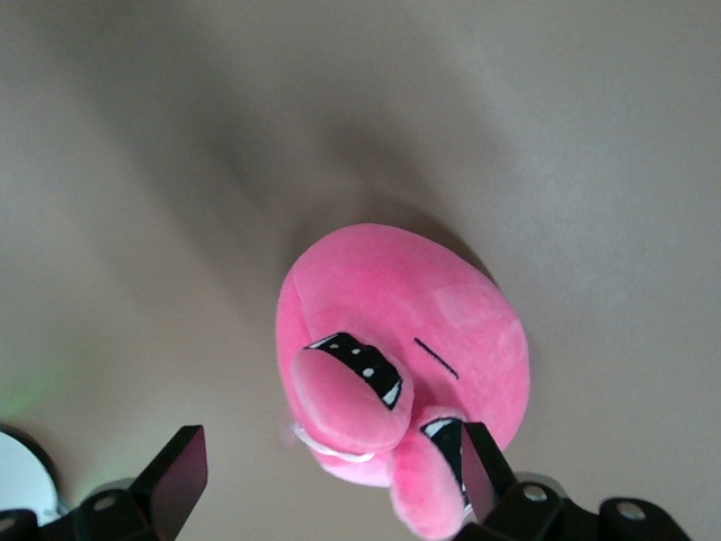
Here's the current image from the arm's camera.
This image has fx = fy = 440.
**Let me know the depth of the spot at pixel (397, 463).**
around 7.8 in

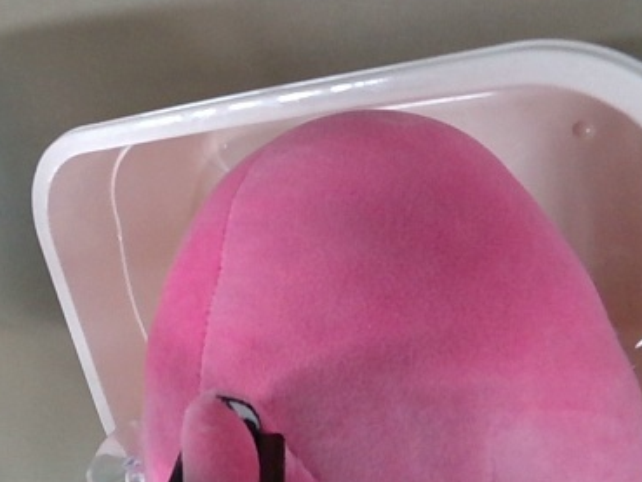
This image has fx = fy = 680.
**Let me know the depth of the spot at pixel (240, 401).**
around 5.9 in

